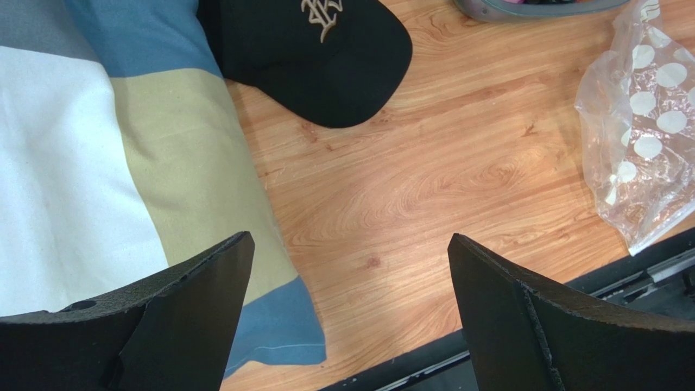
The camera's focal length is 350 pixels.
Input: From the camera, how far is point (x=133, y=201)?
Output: 22 centimeters
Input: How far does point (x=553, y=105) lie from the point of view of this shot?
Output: 46 centimeters
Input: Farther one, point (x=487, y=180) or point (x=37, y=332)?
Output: point (x=487, y=180)
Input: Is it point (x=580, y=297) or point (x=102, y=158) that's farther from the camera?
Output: point (x=102, y=158)
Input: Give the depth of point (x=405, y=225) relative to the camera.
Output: 42 centimeters
